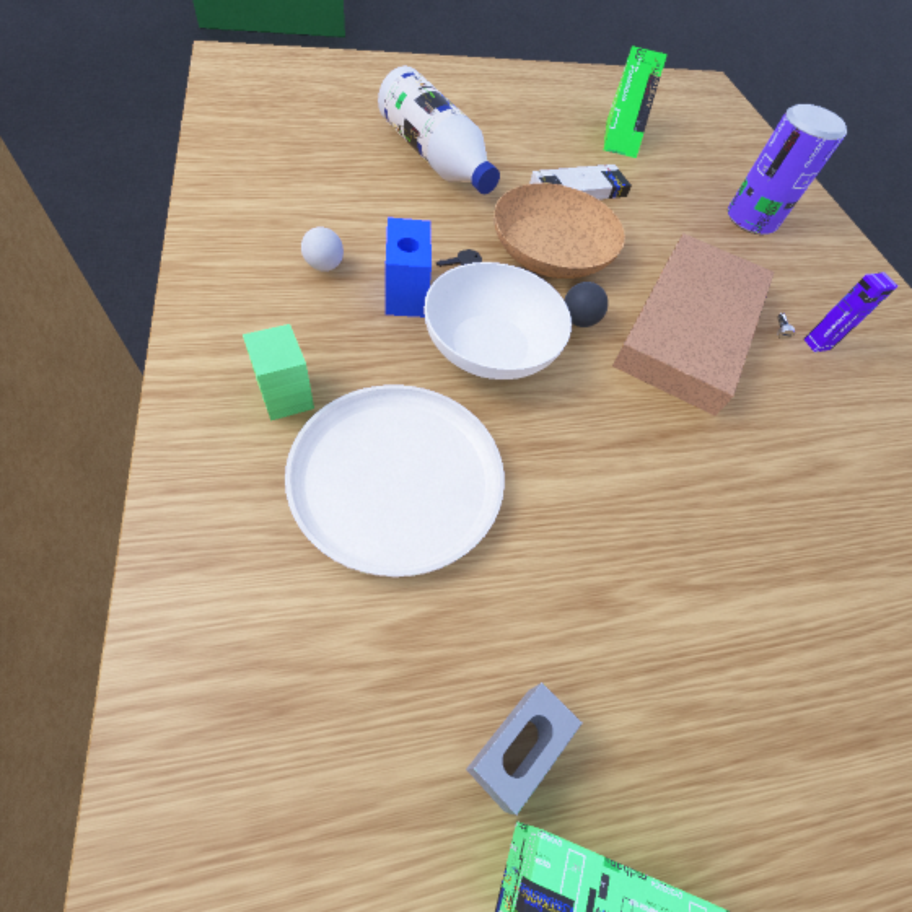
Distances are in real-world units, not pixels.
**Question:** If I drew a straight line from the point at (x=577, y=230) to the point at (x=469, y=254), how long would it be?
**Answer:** around 5.6 inches

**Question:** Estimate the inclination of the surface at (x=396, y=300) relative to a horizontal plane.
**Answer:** around 90°

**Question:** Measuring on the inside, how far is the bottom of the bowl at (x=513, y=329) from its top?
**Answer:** around 1.5 inches

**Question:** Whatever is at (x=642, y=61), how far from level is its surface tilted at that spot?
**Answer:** around 48°

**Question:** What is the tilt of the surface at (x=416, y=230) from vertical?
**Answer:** around 89°

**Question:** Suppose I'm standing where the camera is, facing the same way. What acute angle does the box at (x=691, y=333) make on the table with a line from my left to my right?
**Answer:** around 61°

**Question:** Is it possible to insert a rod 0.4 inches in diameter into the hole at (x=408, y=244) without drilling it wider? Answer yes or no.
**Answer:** yes

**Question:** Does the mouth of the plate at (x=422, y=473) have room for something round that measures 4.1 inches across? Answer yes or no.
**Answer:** yes

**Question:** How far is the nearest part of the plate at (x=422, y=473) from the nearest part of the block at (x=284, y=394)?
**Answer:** around 0.6 inches

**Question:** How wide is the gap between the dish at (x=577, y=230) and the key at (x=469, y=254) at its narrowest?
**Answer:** around 1.0 inches

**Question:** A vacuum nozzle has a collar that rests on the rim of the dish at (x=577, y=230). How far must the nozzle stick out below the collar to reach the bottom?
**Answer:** around 1.1 inches

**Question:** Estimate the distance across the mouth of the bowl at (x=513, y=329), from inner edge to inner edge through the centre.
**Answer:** around 5.0 inches

